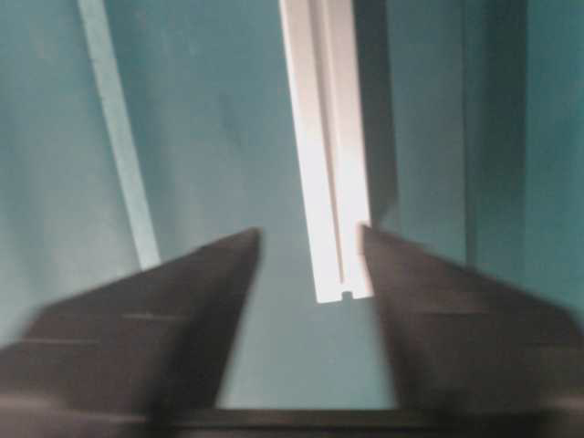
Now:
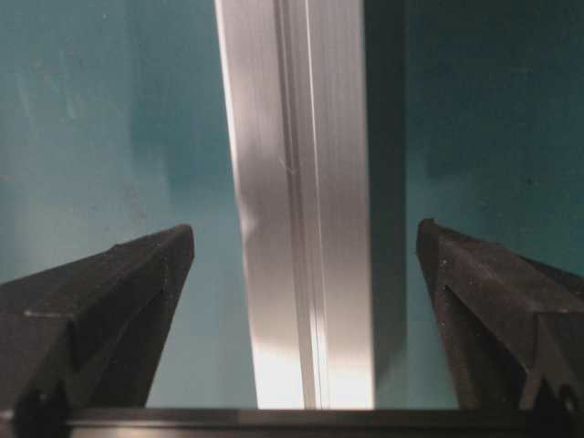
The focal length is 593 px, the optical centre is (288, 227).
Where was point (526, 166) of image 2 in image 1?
[462, 70]
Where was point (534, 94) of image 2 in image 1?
[463, 24]
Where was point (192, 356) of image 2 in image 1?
[263, 202]
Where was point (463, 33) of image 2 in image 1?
out of view
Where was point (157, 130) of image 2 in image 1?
[239, 58]
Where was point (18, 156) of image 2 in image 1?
[161, 78]
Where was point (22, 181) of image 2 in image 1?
[163, 93]
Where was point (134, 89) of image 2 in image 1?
[226, 35]
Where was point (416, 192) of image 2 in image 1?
[395, 89]
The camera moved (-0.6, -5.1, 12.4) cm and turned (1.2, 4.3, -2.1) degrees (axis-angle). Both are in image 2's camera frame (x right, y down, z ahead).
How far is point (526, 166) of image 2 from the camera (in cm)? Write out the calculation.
Same point in image 1: (462, 70)
Lens distortion: small
Without the rotation = (462, 70) rotated by (-1.2, -4.3, 2.1) degrees = (419, 92)
Disparity in x = 419 - 526 = -107 px
Pixels from centre = 419 - 288 = 131 px
Depth = (focal length * move right - pixels from centre * move ahead) / disparity = (593 * (-0.6) - 131 * 12.4) / (-107) = (-355.8 - 1624.4) / (-107) = -1980.2 / (-107) = 18.5 cm
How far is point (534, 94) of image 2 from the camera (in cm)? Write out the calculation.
Same point in image 1: (463, 24)
Lens distortion: small
Without the rotation = (463, 24) rotated by (-1.2, -4.3, 2.1) degrees = (421, 47)
Disparity in x = 421 - 534 = -113 px
Pixels from centre = 421 - 288 = 133 px
Depth = (focal length * move right - pixels from centre * move ahead) / disparity = (593 * (-0.6) - 133 * 12.4) / (-113) = (-355.8 - 1649.2) / (-113) = -2005 / (-113) = 17.7 cm
